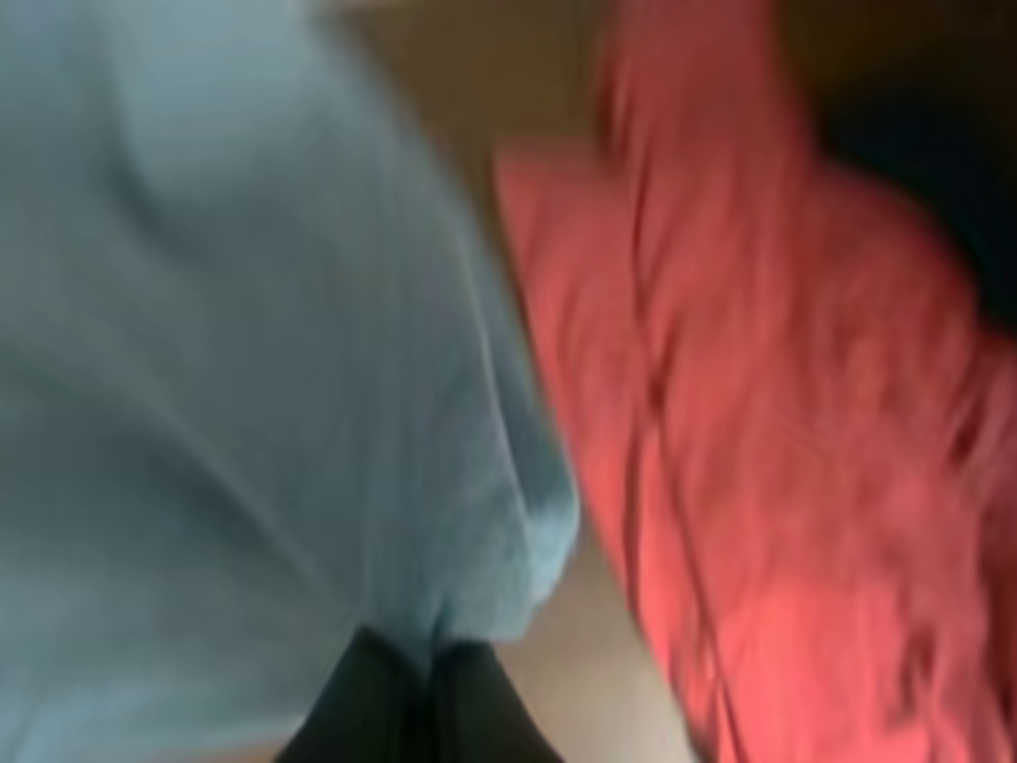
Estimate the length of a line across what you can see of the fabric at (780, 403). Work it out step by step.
True size ≈ 25.8 cm
Edges: (584, 488), (977, 319)
Size in pixels = sqrt((977 - 584)^2 + (488 - 319)^2) = 428 px
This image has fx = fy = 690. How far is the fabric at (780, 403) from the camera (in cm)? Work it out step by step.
Distance from the camera = focal length * true size / size in pixels = 690 * 25.8 / 428 = 41.6 cm
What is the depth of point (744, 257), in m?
0.423
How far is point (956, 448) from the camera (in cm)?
40.5
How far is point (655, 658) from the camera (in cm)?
41.9
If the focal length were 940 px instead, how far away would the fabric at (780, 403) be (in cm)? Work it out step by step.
Distance from the camera = focal length * true size / size in pixels = 940 * 25.8 / 428 = 56.7 cm
